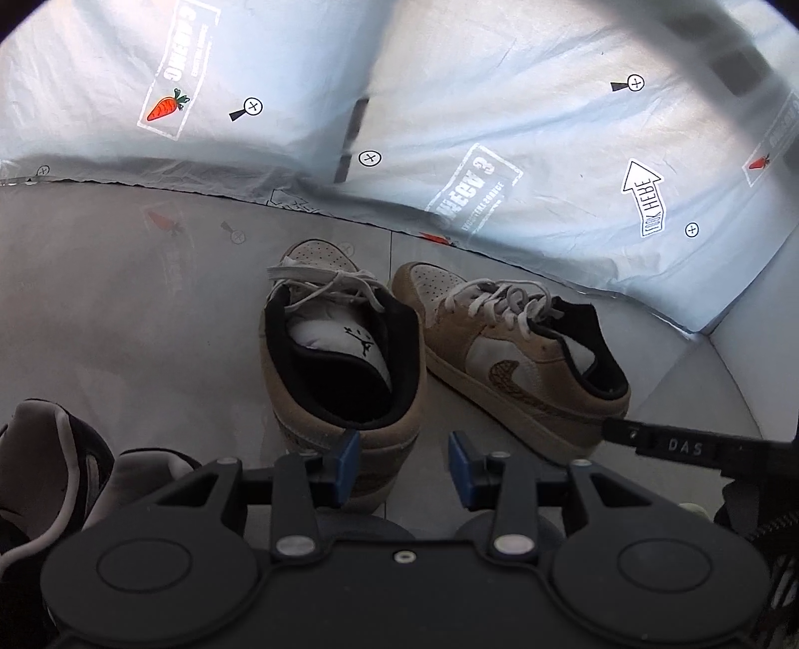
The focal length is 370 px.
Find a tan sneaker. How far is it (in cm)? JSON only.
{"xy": [534, 359], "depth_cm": 26.8}
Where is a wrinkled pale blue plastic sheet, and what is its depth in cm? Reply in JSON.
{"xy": [605, 145], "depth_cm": 41.2}
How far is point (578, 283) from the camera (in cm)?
55.8
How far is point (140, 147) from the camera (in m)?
0.395
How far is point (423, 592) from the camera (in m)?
0.049
